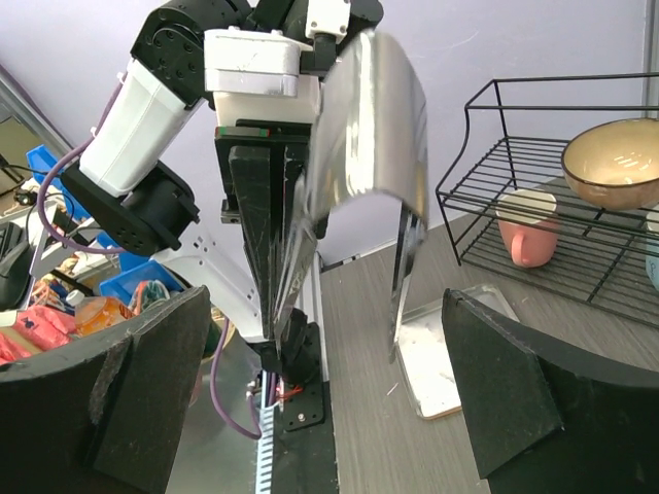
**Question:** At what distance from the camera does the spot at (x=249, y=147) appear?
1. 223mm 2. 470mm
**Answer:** 1.

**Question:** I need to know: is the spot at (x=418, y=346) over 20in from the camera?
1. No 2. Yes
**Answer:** 2.

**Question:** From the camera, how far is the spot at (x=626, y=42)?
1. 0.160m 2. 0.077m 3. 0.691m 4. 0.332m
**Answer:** 3.

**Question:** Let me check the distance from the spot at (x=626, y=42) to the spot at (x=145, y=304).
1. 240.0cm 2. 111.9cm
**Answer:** 2.

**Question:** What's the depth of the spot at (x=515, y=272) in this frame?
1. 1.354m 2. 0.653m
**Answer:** 2.

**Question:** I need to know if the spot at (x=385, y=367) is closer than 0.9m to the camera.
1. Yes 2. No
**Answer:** 1.

